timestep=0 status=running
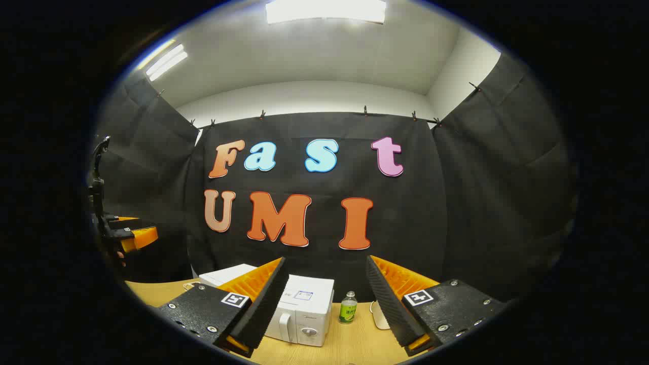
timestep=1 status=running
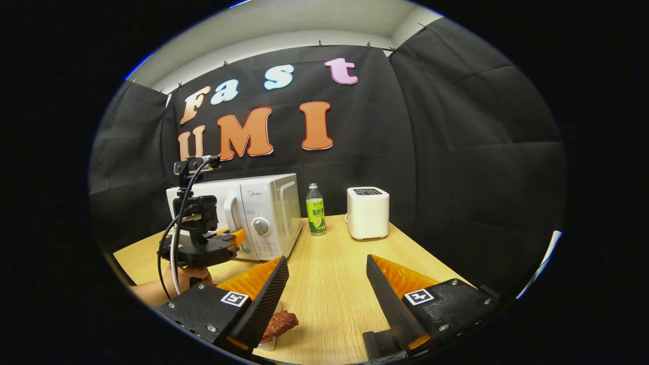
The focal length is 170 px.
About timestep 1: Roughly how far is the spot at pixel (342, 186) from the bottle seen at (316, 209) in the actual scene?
About 27.8cm
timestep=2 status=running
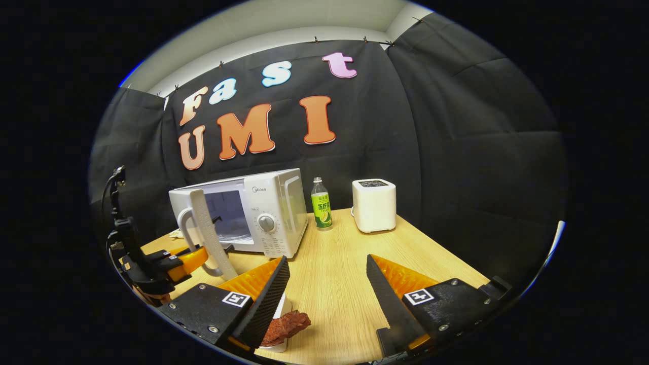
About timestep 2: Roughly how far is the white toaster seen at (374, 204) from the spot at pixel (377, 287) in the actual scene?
About 34.0cm
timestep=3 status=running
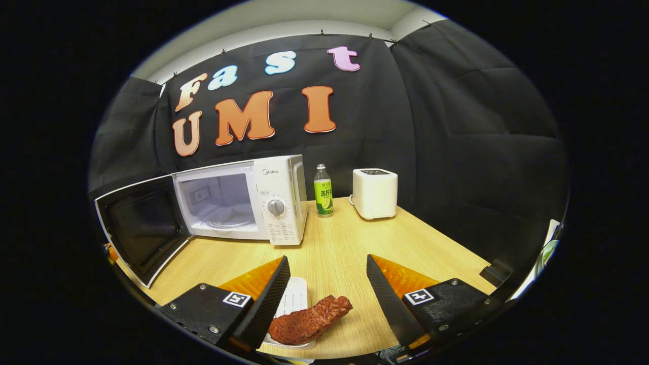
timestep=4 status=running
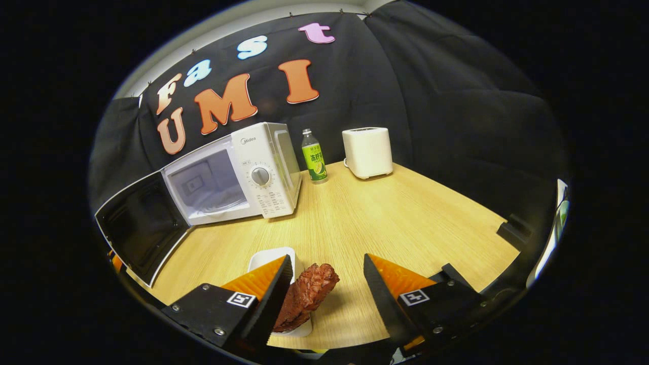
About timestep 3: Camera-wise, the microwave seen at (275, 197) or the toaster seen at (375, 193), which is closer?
The microwave
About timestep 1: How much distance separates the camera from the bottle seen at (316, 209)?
About 52.8cm
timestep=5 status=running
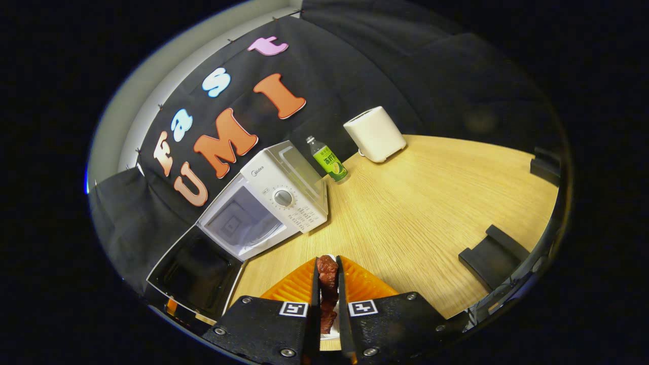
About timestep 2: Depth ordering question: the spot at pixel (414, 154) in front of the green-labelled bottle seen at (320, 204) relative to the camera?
No
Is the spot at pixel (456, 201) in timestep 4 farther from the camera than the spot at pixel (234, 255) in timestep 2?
No
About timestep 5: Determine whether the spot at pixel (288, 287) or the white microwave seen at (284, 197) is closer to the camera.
The spot at pixel (288, 287)
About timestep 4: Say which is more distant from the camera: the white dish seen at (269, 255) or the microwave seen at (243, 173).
The microwave
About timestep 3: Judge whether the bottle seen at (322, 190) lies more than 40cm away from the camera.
Yes
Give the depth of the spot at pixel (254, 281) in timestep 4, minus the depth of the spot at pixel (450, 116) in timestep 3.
-44.2cm
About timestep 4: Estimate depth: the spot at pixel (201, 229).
About 38.3cm
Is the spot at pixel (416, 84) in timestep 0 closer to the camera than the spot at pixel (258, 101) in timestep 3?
No
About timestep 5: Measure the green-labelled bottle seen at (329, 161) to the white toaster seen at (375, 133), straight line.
About 17.8cm
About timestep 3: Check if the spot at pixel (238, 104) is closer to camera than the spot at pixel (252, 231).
No
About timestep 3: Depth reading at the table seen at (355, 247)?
About 34.8cm
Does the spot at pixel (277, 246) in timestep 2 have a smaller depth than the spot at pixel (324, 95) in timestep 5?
Yes
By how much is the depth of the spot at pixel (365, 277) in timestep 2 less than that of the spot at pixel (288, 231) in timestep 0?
47.3cm
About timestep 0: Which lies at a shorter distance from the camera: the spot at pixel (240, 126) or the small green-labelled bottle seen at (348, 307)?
The small green-labelled bottle seen at (348, 307)
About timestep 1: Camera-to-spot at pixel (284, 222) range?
About 39.4cm
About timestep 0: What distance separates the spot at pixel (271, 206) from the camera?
About 78.1cm
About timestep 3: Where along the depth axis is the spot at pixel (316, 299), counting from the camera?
About 19.8cm
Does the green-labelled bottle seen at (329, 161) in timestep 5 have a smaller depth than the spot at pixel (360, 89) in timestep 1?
Yes
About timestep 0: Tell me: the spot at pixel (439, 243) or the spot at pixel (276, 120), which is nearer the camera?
The spot at pixel (439, 243)
